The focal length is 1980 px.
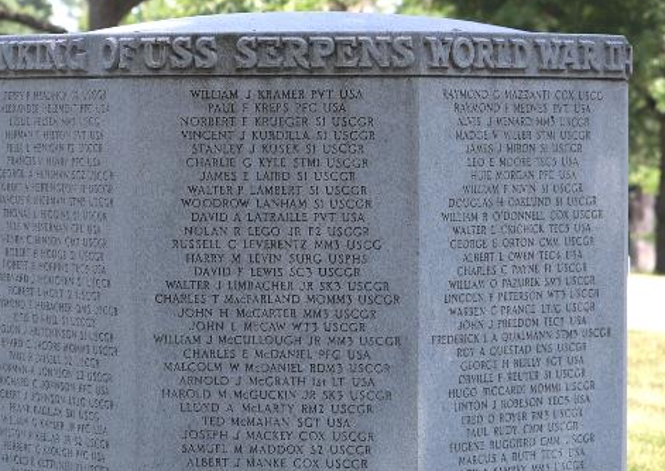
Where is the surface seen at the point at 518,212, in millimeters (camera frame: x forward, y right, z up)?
(7068, 661, 82)

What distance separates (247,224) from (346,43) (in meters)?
0.71

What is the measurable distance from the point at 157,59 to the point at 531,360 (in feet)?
5.59

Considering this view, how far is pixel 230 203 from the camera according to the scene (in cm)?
686

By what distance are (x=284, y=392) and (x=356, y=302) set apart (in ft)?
1.31

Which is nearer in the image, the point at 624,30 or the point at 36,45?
the point at 36,45

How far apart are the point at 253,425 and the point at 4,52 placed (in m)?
1.66

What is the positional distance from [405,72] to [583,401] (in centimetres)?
141

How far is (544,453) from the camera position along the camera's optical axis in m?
7.16

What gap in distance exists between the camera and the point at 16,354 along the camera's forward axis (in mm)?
7291

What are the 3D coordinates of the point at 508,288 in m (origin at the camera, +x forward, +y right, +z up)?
(7.05, 0.63, -0.19)

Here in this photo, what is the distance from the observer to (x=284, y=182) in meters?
6.85

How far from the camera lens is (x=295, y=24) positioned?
7.07 meters

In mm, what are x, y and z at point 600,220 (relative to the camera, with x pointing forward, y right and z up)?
(7276, 980, 53)

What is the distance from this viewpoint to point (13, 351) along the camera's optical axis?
7.30 metres

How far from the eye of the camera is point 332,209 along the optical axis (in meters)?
6.84

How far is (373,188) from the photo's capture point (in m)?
6.84

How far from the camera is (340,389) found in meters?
6.84

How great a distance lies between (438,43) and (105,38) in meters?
1.17

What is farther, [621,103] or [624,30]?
[624,30]
